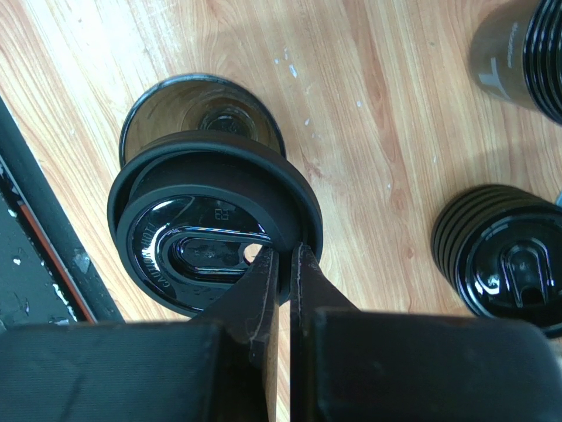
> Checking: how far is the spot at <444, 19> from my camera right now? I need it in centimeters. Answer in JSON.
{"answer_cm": 26.1}
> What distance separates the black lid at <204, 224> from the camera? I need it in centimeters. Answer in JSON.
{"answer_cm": 13.7}
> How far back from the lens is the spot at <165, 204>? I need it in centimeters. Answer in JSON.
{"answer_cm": 13.4}
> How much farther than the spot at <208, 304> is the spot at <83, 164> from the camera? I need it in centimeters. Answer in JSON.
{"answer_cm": 13.6}
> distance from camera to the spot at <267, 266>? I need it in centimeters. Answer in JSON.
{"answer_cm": 11.6}
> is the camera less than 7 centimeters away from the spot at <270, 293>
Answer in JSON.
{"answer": false}
